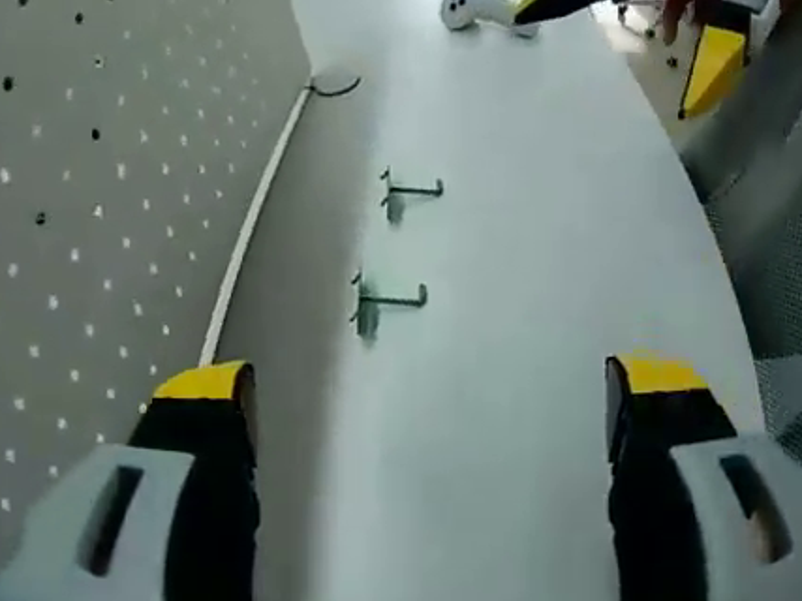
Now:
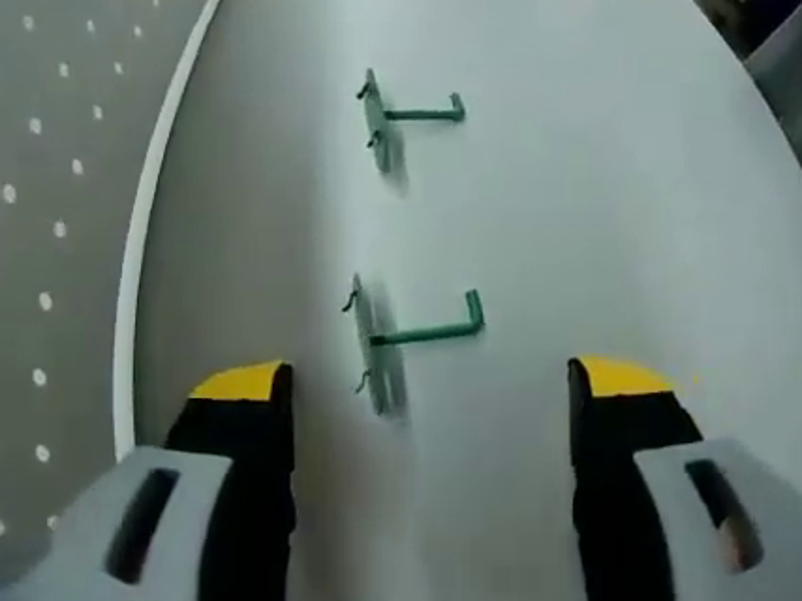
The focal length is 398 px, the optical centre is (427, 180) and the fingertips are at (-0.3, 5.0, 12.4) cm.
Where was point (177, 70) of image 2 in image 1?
[270, 160]
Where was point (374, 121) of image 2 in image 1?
[386, 192]
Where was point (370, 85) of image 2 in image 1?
[388, 171]
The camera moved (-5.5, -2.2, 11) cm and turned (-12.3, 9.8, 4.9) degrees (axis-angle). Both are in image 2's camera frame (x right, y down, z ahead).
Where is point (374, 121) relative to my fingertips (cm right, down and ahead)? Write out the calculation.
Same point in image 1: (386, 192)
Lens distortion: small
Without the rotation = (386, 192) rotated by (12.3, -9.8, -4.9) degrees = (311, 111)
Parallax in x = 311 - 374 = -63 px
Pixels from centre = 311 - 427 = -116 px
Depth = (focal length * move right - pixels from centre * move ahead) / parallax = (398 * (-5.5) - (-116) * 11) / (-63) = (-2189 - (-1276)) / (-63) = -913 / (-63) = 14.5 cm
Right of the camera = (x - centre x) * depth / focal length = (374 - 427) * 14.5 / 398 = -1.9 cm
Down from the camera = (y - centre y) * depth / focal length = (121 - 180) * 14.5 / 398 = -2.1 cm
From the fingertips = (right, down, depth) - fingertips = (-1.9, -2.1, 14.5) - (-0.3, 5.0, 12.4) = (-1.6, -7.1, 2.1) cm
Is that point where the fingertips would close? no
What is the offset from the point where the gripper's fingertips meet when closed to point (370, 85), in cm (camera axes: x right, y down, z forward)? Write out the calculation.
Same point in image 1: (388, 171)
Lens distortion: small
Without the rotation = (388, 171) rotated by (12.3, -9.8, -4.9) degrees = (311, 89)
Parallax in x = 311 - 370 = -59 px
Pixels from centre = 311 - 427 = -116 px
Depth = (focal length * move right - pixels from centre * move ahead) / parallax = (398 * (-5.5) - (-116) * 11) / (-59) = (-2189 - (-1276)) / (-59) = -913 / (-59) = 15.5 cm
Right of the camera ~ -2.3 cm
Down from the camera ~ -3.8 cm
From the fingertips = (right, down, depth) - fingertips = (-2.3, -3.8, 15.5) - (-0.3, 5.0, 12.4) = (-2.0, -8.8, 3.1) cm
Is that point where the fingertips would close? no
